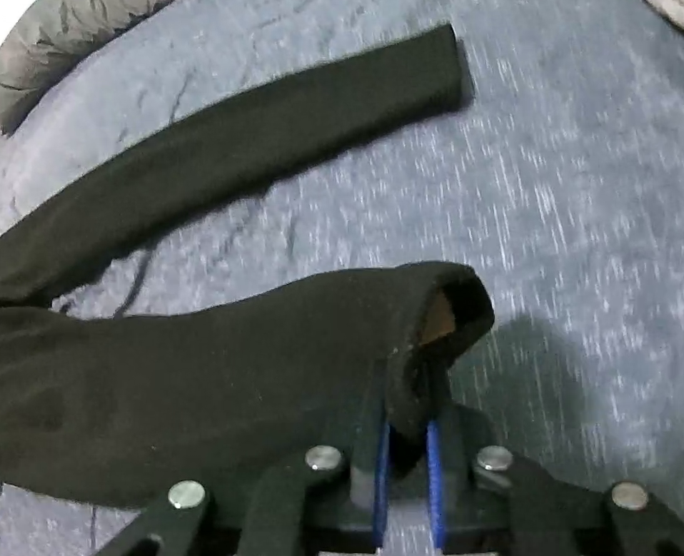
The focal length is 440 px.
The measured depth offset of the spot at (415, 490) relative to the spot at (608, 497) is 134 millimeters.
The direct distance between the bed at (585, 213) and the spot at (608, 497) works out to 206 millimeters.
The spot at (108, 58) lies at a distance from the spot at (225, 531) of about 1068 millimeters.
